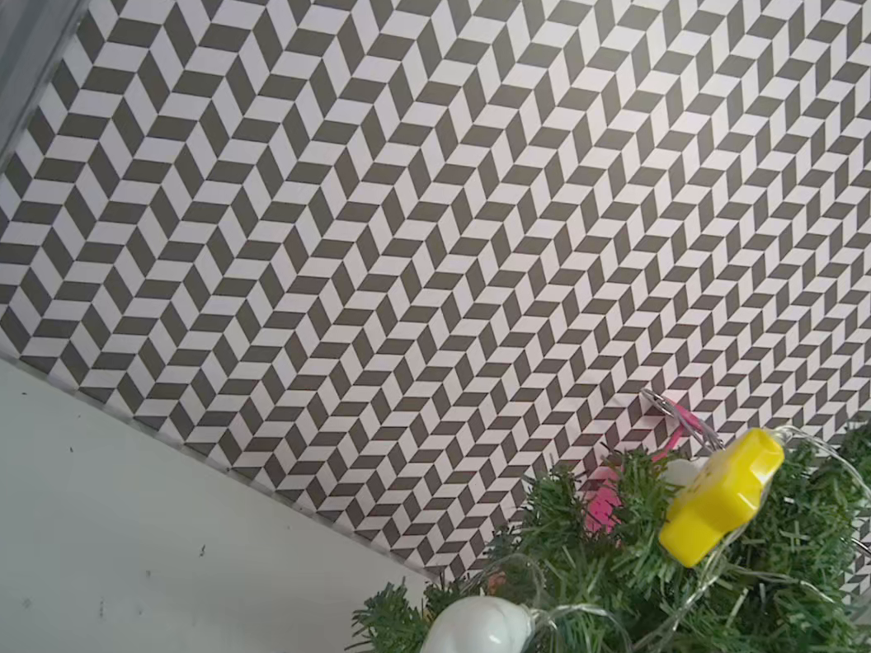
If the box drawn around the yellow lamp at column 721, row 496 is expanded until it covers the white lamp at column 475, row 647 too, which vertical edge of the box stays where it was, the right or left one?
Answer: right
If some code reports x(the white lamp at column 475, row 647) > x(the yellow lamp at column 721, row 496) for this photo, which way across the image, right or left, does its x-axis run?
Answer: left
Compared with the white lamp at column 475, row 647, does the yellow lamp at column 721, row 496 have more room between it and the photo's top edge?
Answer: no
